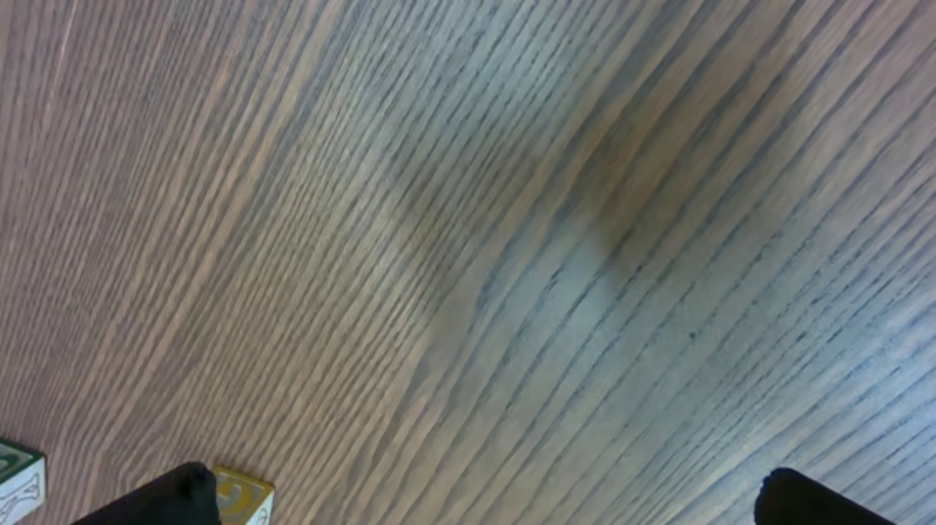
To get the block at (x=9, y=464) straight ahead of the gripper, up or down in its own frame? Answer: down
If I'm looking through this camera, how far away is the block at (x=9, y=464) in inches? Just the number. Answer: 10.2
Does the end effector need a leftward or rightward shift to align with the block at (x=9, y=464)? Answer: left
